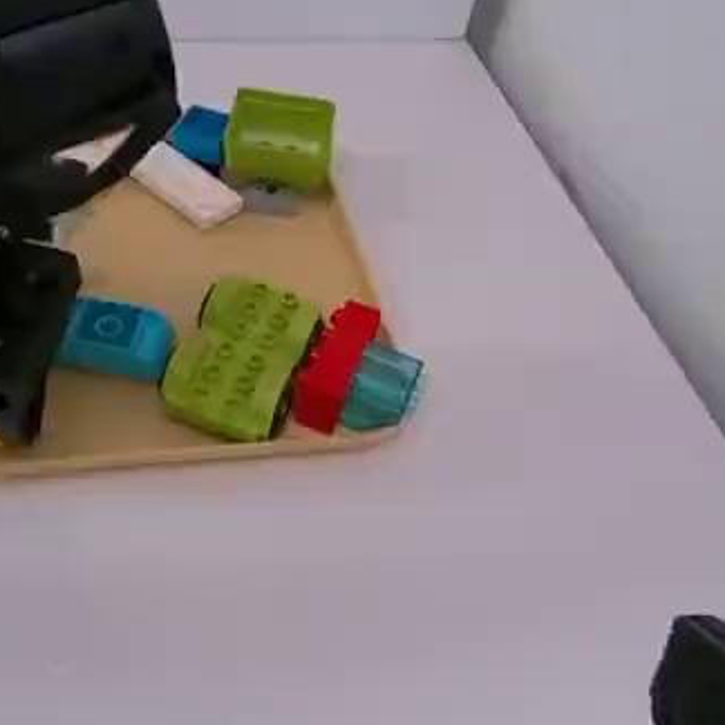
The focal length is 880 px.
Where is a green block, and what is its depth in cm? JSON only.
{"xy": [242, 359], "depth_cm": 43.6}
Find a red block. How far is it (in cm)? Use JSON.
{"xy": [339, 368], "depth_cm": 42.4}
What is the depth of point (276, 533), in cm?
39.7
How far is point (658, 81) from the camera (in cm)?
54.1
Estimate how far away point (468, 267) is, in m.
0.539
